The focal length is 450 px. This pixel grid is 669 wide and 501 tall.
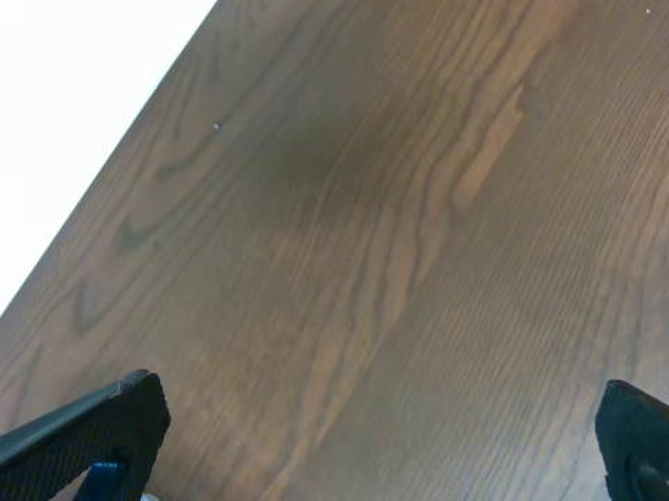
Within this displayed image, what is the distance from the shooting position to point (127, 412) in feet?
0.283

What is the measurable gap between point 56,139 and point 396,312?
1.162 feet

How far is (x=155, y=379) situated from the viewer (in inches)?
3.84

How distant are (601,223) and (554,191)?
4.3cm

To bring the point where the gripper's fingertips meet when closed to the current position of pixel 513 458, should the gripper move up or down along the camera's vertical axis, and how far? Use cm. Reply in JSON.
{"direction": "down", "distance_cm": 11.6}

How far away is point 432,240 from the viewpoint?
1.208 feet

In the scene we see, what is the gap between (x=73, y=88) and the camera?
43.1 centimetres

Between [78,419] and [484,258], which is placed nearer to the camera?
[78,419]

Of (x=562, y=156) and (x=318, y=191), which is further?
(x=318, y=191)

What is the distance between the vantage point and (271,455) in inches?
14.78

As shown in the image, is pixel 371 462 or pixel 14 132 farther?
pixel 14 132

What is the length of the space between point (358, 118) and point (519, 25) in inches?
6.42

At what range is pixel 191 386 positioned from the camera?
41.3 centimetres

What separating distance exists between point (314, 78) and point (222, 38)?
4.97 inches

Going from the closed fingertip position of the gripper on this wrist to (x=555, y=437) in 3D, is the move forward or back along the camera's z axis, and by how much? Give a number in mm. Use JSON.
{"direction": "forward", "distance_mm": 213}

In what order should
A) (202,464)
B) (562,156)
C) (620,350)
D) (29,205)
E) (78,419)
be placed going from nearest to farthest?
1. (78,419)
2. (620,350)
3. (562,156)
4. (202,464)
5. (29,205)

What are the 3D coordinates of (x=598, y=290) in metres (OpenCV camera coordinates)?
(0.196, 0.029, 0.318)

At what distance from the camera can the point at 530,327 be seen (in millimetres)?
328

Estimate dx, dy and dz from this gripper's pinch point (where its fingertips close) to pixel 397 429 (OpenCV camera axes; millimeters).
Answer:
(41, 104, 251)

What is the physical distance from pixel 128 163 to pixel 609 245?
1.524ft

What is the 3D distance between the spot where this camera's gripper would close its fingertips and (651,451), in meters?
0.051

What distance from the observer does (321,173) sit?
416mm

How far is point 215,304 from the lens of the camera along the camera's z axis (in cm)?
42.3

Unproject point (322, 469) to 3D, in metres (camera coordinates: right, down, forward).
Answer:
(-0.009, 0.173, 0.359)

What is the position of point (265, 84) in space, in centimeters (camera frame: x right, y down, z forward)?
(-6.8, -16.7, 45.9)

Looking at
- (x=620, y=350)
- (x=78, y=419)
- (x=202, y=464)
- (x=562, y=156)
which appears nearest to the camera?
(x=78, y=419)

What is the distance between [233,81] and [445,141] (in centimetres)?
23.2
